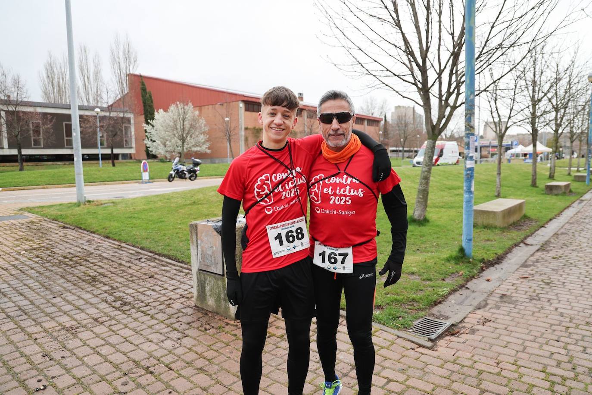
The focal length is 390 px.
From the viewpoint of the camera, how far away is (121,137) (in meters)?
40.2

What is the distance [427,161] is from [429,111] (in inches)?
45.8

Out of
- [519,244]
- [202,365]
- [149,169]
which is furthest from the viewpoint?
[149,169]

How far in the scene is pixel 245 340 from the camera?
232 cm

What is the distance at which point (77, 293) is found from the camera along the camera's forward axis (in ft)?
16.6

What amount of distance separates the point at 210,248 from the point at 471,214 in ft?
14.4

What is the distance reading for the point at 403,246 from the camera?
2.61m

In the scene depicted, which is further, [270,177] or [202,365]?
[202,365]

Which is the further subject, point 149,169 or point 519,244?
point 149,169

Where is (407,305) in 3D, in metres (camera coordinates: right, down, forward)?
(1.34, 1.30, 4.65)

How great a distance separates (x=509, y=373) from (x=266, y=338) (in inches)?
85.6

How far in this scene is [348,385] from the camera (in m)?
2.99

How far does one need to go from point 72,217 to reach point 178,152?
31.4 metres

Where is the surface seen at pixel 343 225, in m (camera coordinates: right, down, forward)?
(0.30, 0.18, 2.43)

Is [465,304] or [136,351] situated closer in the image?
[136,351]

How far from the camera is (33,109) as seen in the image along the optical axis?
110 feet

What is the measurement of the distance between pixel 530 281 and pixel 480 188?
14.4m

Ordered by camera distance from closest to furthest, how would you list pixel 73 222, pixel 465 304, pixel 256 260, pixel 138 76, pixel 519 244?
pixel 256 260
pixel 465 304
pixel 519 244
pixel 73 222
pixel 138 76

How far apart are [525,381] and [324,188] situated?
7.63 ft

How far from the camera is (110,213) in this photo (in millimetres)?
10812

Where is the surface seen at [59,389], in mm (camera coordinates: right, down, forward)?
(-1805, 1460, 2939)

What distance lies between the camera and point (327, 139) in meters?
2.43

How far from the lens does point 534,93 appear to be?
1797cm
